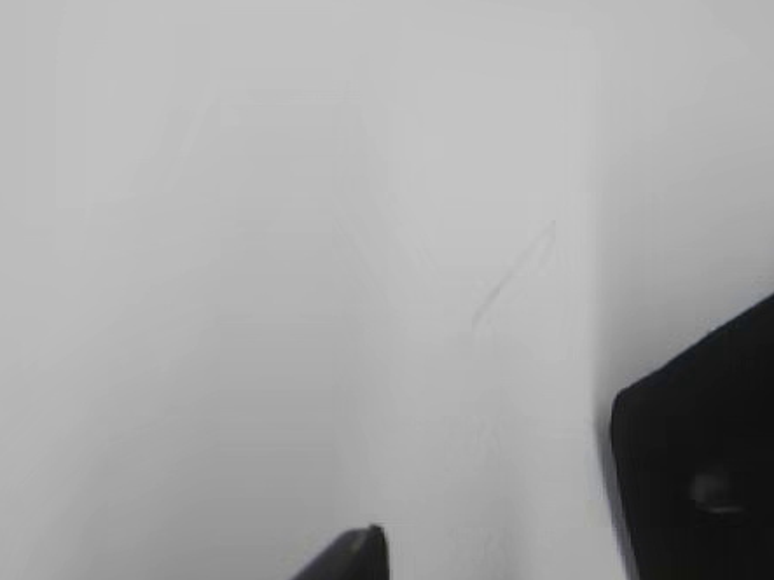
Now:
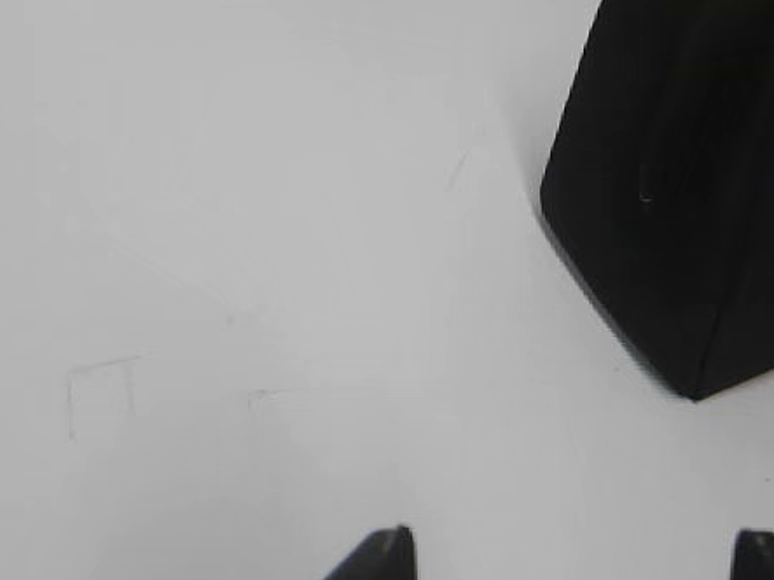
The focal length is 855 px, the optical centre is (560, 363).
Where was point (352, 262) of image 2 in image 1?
[125, 418]
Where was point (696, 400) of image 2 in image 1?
out of view
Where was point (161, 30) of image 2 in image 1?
out of view
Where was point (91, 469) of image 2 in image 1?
out of view
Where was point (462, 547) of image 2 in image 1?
out of view
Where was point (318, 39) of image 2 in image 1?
out of view
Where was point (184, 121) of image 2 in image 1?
out of view
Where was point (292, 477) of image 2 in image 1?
out of view
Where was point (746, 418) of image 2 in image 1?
out of view
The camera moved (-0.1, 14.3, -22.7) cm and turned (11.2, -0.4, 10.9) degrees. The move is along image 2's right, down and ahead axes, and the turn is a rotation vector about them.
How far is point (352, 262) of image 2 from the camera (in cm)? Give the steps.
In image 1: (125, 418)
Lens distortion: small
Corrected for the turn = (125, 418) rotated by (-11.2, 0.4, -10.9) degrees = (149, 674)
Shift in y = 674 - 262 = 412 px
Pixels from centre = 674 - 363 = 311 px
Depth = (focal length · move down - pixels from centre · move ahead) / shift = (855 · 14.3 - 311 · (-22.7)) / 412 = (12226.5 - (-7059.7)) / 412 = 19286.2 / 412 = 46.8 cm
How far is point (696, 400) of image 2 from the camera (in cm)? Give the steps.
In image 1: out of view, so can't triangulate
Depth by eye ≈ 42.7 cm
